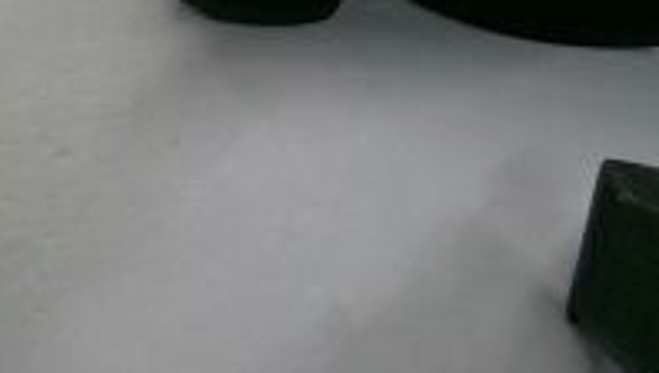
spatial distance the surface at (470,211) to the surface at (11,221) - 66 millimetres
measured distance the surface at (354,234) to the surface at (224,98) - 29 millimetres
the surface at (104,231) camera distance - 98 millimetres
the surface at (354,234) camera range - 105 millimetres
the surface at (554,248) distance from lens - 111 millimetres
